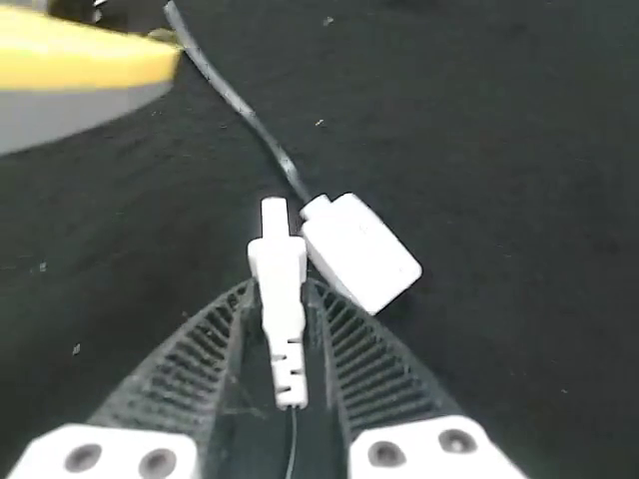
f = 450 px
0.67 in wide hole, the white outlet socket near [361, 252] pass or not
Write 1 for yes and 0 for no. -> 0
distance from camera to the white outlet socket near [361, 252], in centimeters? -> The depth is 18.8 cm.
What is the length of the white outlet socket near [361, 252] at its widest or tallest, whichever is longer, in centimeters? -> close to 5.6 cm
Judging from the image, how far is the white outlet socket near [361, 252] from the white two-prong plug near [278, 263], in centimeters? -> It comes to 7.3 cm.
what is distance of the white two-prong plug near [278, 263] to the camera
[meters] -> The white two-prong plug near [278, 263] sits about 0.121 m away.
